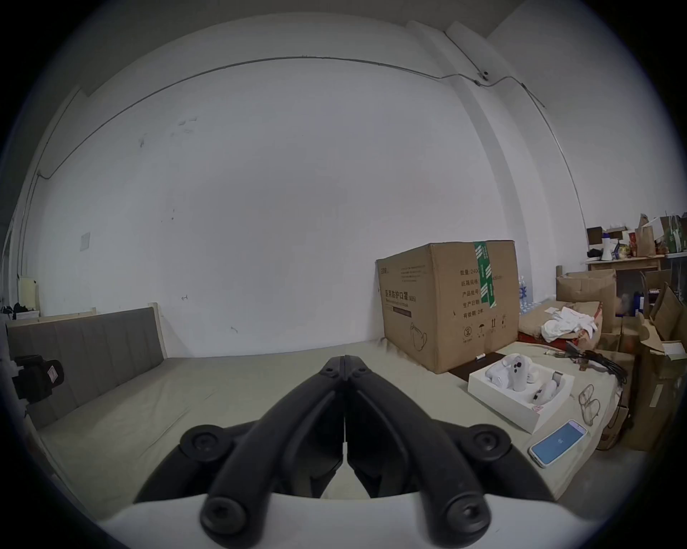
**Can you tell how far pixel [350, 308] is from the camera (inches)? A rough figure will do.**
49 inches

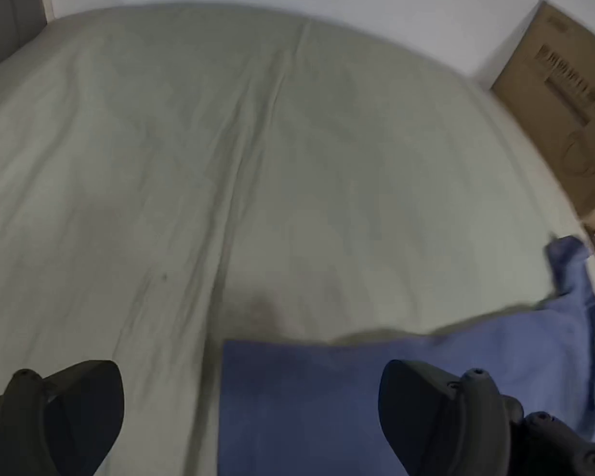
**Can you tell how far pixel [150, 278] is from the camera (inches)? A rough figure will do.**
6 inches

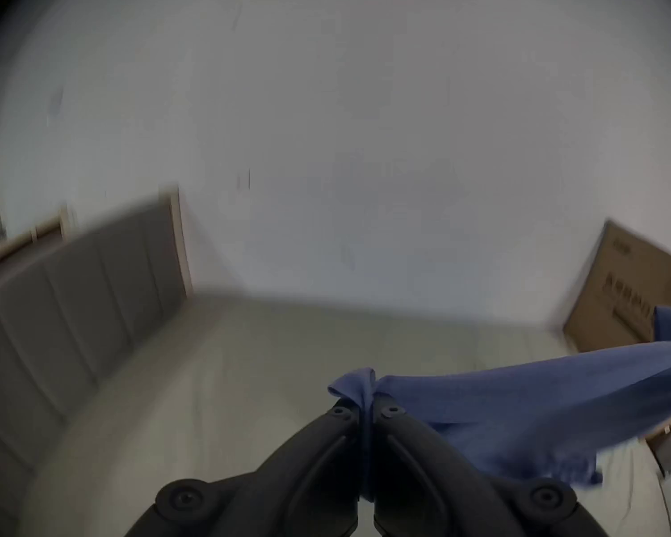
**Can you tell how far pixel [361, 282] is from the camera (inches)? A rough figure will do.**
31 inches

